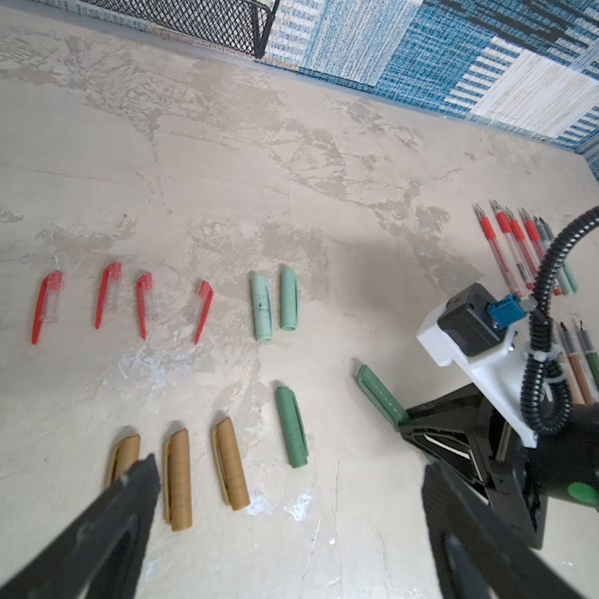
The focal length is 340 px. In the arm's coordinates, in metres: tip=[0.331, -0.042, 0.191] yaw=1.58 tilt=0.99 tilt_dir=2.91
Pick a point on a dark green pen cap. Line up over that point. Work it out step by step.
Dark green pen cap: pixel (290, 419)
Spot straight below the gripper: (202, 480)
Gap right in the picture ≈ 0.063 m
Gap up in the picture ≈ 0.041 m
Picture right, in the arm's axes = (cos(yaw), sin(yaw)) = (cos(1.58), sin(1.58)) = (-0.009, 1.000)
Picture up, in the arm's axes = (-sin(yaw), cos(yaw)) = (-1.000, -0.009)
Move = gap right * picture right + gap up * picture up = 0.063 * (-0.009, 1.000) + 0.041 * (-1.000, -0.009) = (-0.042, 0.063) m
Goal = tip + move = (0.331, -0.042) + (-0.042, 0.063) = (0.289, 0.021) m
Distance to move = sqrt((-0.042)^2 + 0.063^2) = 0.076 m
Lined up before moving (within 0.02 m)? 0.076 >= 0.02, so no
